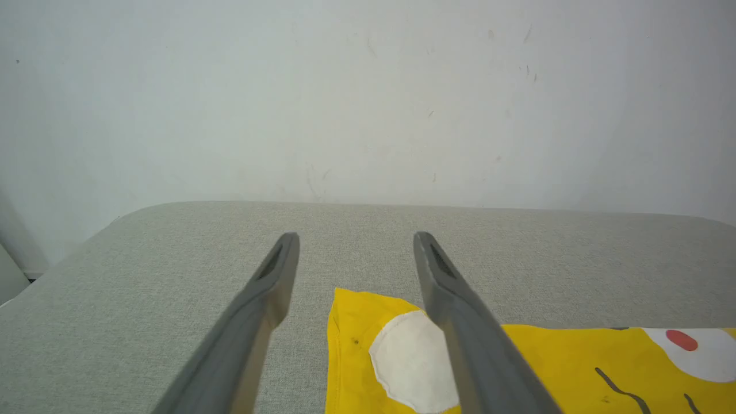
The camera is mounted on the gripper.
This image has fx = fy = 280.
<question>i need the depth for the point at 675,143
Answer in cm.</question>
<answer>Looks like 56.3 cm.</answer>
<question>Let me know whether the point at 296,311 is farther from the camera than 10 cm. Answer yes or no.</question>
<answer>Yes</answer>
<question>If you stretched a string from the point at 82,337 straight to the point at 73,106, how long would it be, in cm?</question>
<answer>My estimate is 54.0 cm.</answer>
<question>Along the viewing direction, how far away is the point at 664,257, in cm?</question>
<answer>The depth is 31.0 cm.</answer>
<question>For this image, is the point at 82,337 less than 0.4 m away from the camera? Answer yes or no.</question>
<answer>Yes</answer>
